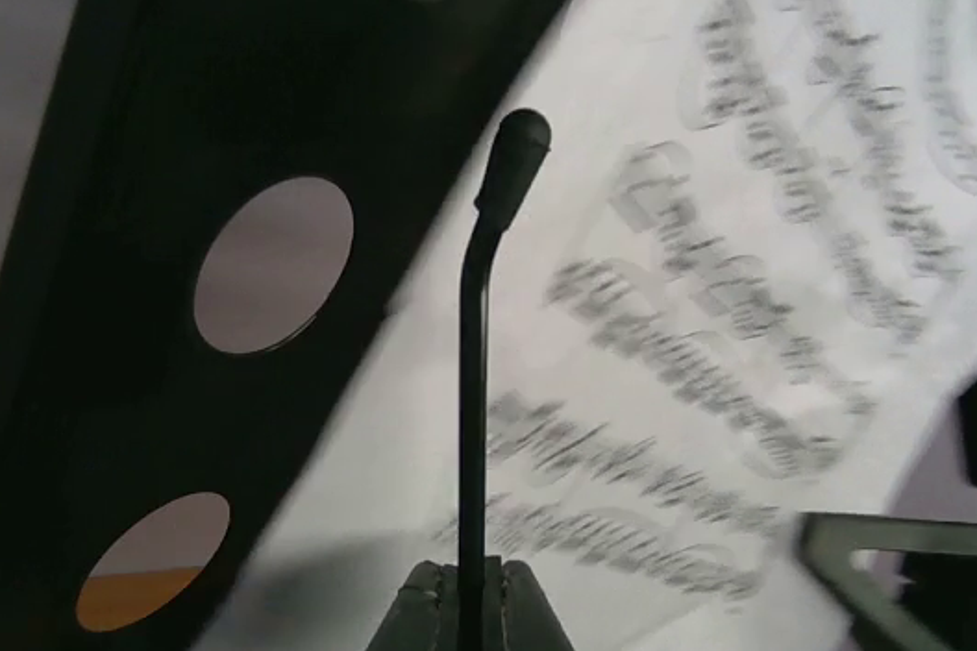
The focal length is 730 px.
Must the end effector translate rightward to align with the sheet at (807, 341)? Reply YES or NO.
YES
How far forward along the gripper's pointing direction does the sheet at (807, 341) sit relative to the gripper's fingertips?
Approximately 10.4cm.
